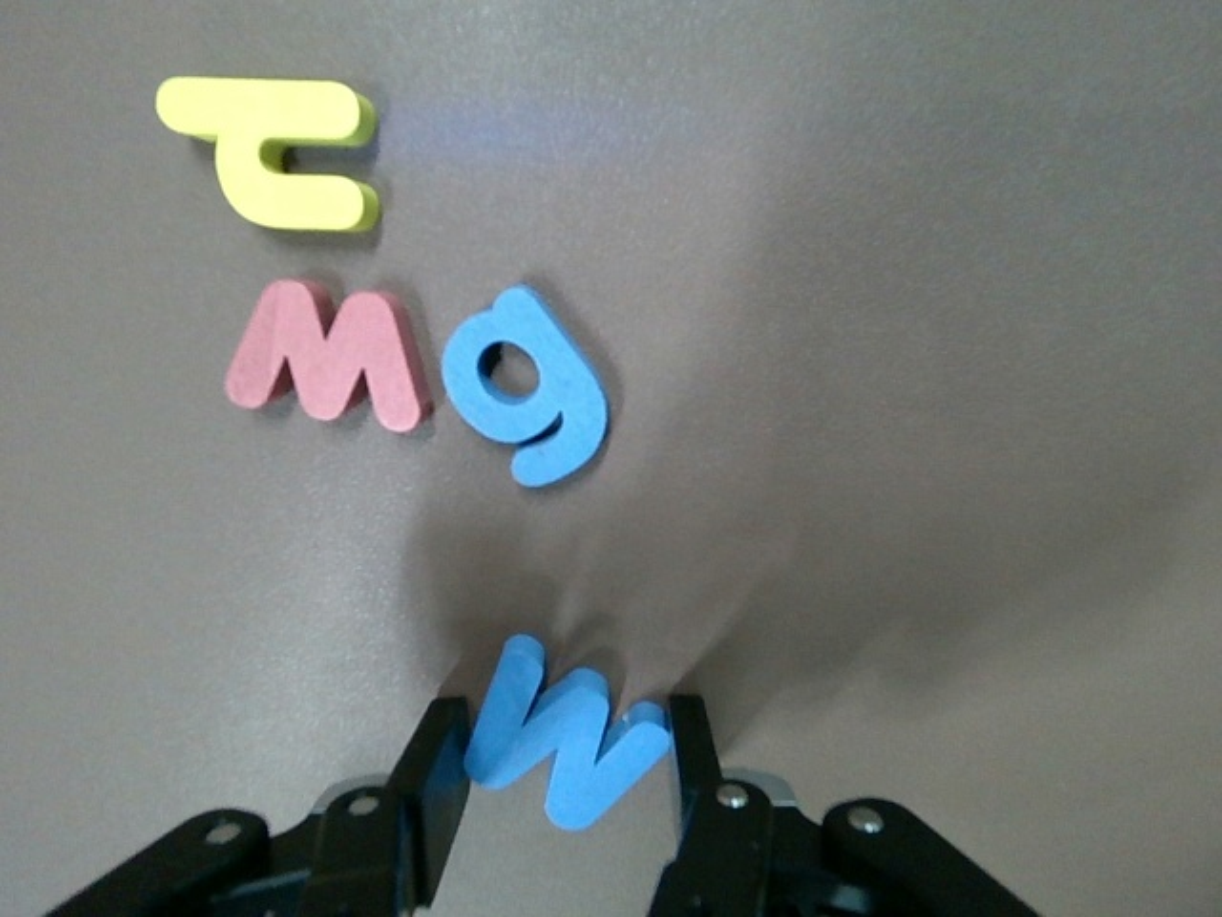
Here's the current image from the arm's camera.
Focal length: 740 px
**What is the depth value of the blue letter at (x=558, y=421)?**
13.5 cm

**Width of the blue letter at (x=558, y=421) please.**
3.2 cm

